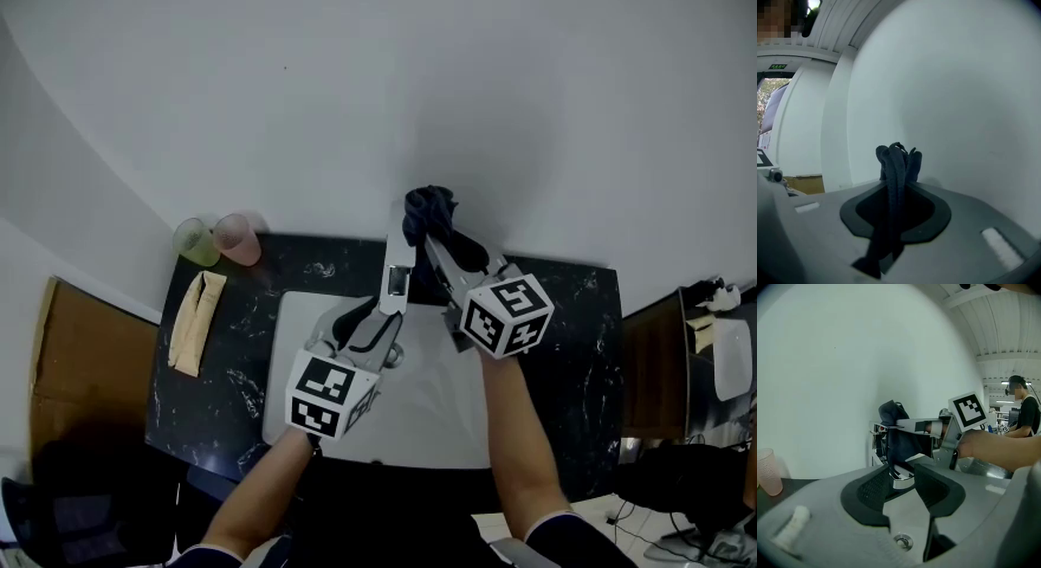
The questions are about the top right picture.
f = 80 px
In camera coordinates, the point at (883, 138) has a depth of 0.266 m.
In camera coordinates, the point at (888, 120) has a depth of 0.250 m.
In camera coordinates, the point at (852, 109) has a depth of 0.516 m.
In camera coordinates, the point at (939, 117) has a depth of 0.143 m.
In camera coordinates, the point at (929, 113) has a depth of 0.157 m.
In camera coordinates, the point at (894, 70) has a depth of 0.232 m.
